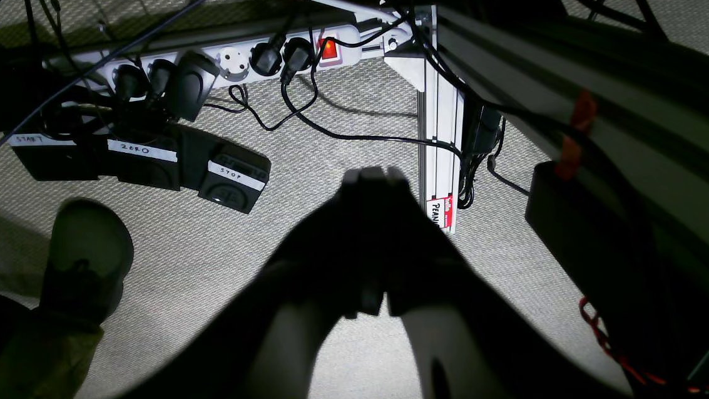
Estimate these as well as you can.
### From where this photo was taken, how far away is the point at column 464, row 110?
The point at column 464, row 110 sits about 446 mm away.

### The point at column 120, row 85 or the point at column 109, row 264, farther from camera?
The point at column 109, row 264, it's more distant.

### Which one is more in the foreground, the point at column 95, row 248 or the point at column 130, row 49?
The point at column 130, row 49 sits closer.

